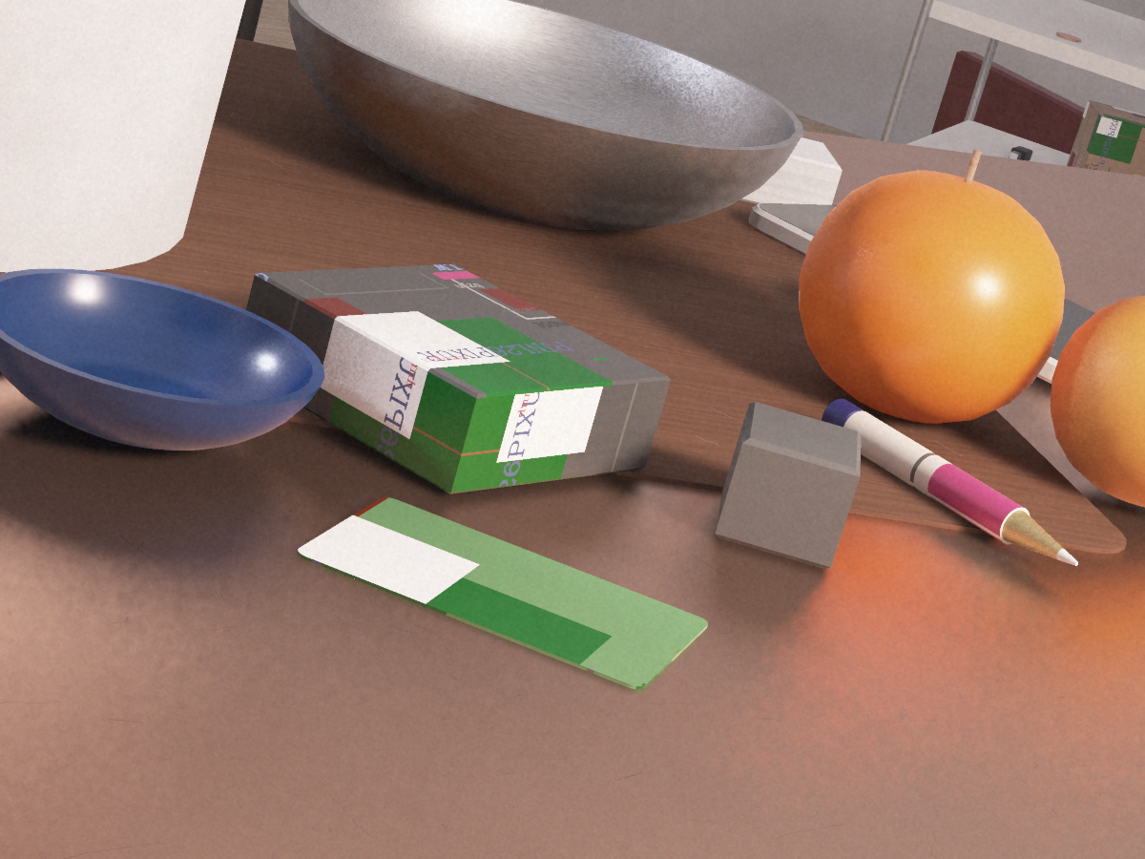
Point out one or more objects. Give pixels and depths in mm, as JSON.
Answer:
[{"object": "bowl", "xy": [149, 356], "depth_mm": 758}, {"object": "box", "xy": [464, 376], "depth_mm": 744}]

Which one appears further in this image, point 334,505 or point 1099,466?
point 1099,466

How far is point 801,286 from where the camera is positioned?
903mm

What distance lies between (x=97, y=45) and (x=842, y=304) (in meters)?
0.229

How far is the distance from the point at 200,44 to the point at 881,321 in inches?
8.26

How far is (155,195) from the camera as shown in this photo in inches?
33.24

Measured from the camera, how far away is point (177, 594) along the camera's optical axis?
64.4 cm

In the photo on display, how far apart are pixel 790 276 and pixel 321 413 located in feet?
1.001

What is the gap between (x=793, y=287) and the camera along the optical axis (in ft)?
3.351

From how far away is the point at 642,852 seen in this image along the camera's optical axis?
1.923 feet

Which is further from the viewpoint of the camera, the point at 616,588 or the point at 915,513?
the point at 915,513

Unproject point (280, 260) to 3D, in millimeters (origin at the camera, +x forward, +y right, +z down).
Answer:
(891, -86, -50)

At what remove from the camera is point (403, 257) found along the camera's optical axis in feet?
3.047

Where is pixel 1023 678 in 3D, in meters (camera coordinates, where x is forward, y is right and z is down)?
(0.733, 0.110, 0.060)

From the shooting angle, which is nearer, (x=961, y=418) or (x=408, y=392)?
(x=408, y=392)

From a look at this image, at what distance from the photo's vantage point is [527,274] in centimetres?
94.8

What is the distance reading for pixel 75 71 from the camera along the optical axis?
2.616 ft

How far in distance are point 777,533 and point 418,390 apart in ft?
0.325
